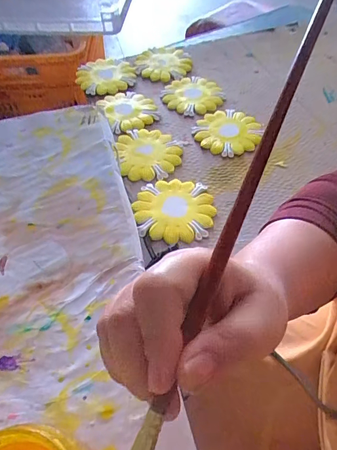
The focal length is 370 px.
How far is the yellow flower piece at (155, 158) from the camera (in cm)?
65.7
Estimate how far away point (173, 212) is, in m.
0.564
